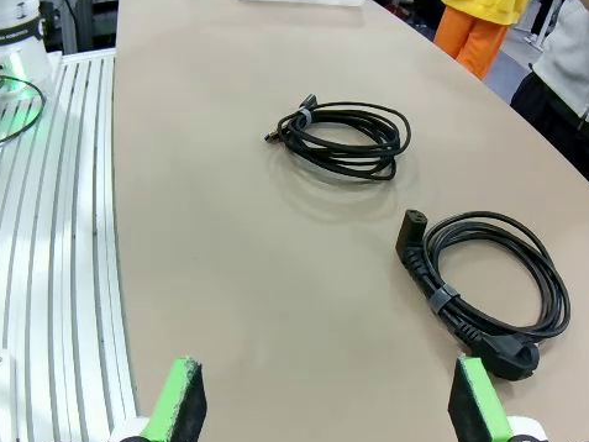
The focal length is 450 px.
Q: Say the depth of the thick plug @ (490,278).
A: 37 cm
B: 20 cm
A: A
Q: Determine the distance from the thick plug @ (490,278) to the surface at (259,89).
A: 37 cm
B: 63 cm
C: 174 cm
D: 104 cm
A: A
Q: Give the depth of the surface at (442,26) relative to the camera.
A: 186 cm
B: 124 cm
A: A
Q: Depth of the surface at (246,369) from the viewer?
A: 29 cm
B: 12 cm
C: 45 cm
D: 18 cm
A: A
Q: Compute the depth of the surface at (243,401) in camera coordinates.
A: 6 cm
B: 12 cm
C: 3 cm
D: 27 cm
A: D
